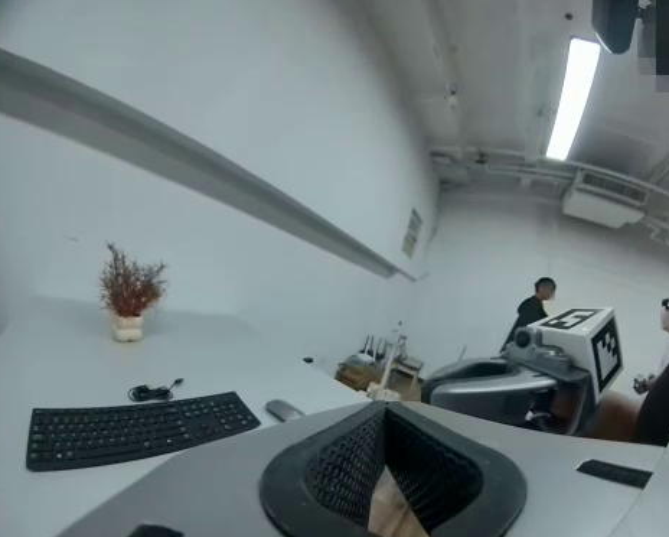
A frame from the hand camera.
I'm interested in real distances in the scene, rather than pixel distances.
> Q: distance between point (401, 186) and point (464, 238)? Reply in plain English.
They're about 1.38 m apart.
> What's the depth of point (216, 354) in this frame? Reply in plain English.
About 0.70 m.
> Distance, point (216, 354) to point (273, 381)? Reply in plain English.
Just about 0.24 m.
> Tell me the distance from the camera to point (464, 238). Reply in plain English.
It's 2.77 m away.
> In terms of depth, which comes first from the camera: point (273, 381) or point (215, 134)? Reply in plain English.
point (273, 381)
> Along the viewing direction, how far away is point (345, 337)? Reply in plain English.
It's 2.18 m away.
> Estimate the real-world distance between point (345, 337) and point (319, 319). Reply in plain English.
I'd say 0.50 m.
